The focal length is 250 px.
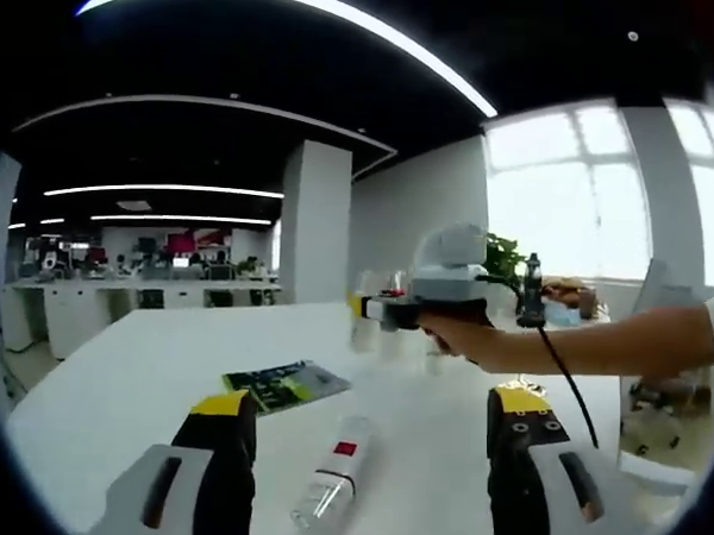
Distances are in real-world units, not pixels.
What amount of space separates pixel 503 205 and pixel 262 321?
237.0 centimetres

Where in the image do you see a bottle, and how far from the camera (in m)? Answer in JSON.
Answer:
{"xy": [331, 488], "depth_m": 0.113}

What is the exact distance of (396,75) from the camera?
1.892 m

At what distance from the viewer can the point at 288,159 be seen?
10.519ft

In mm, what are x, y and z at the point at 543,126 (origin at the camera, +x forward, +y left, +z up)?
(1687, -1814, 1430)

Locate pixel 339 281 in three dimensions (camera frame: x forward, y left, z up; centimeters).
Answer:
(307.4, 21.0, -16.7)

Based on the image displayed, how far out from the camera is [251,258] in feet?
15.843

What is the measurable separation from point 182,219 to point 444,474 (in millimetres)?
5486

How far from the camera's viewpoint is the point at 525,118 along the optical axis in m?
1.825

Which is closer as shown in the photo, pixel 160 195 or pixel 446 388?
pixel 446 388

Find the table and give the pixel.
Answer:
(116,383)

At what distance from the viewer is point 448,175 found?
2.688m

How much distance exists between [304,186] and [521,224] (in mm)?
2383

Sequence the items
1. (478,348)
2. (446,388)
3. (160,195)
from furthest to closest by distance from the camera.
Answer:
(160,195) → (446,388) → (478,348)

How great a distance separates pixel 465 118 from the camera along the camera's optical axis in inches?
94.85

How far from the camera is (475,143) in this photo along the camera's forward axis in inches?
92.30

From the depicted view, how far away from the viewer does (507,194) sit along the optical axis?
6.872 ft

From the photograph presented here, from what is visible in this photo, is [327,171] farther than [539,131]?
Yes

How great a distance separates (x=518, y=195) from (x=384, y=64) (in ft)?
5.801
